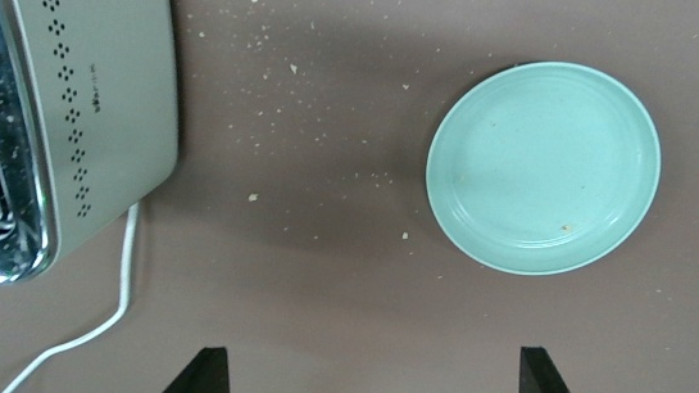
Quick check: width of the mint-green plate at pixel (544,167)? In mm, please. 199 mm, roughly.
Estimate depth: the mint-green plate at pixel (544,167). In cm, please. Its depth is about 44.6 cm.
